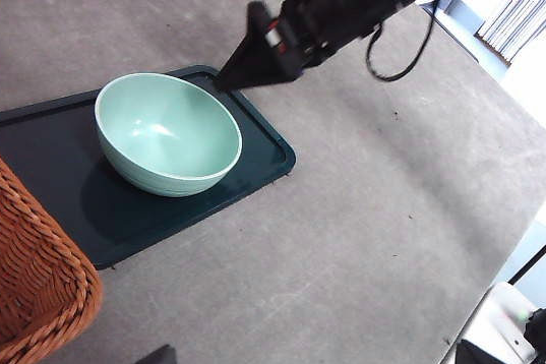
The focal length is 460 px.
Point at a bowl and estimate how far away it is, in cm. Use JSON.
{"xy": [171, 139], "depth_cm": 46.0}
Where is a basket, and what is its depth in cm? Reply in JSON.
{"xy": [42, 284], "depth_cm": 30.2}
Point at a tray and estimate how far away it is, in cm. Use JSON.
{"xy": [47, 141], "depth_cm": 40.0}
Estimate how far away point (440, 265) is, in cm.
55.1
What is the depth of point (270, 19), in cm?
39.3
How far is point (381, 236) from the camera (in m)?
0.531
